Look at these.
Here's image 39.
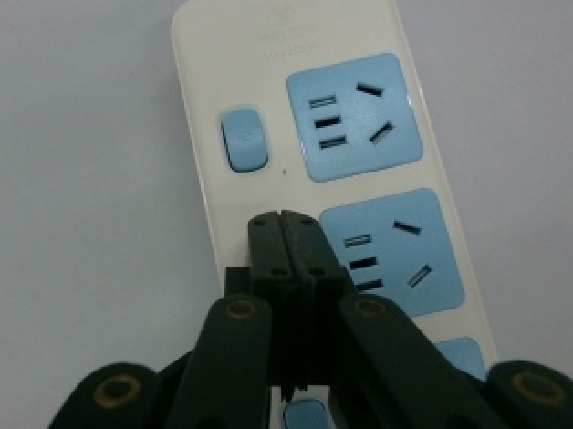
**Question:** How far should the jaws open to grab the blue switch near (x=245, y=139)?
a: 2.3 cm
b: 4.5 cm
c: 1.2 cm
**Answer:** c

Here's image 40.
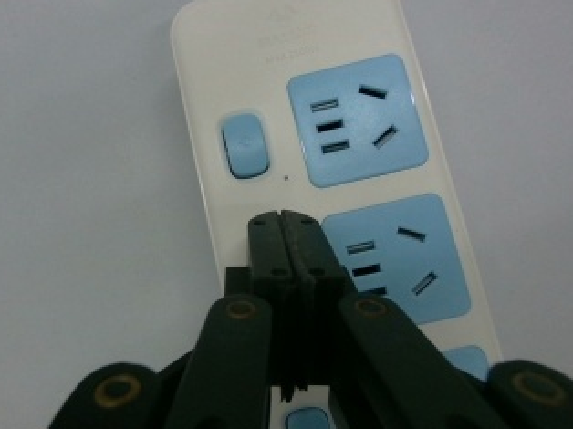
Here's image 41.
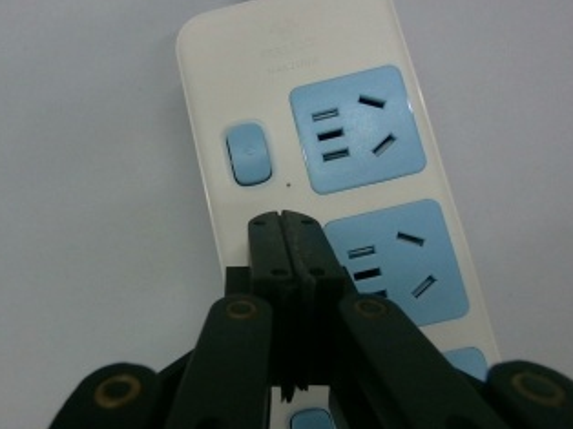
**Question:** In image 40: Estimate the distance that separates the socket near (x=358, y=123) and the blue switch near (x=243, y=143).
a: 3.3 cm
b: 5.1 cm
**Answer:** a

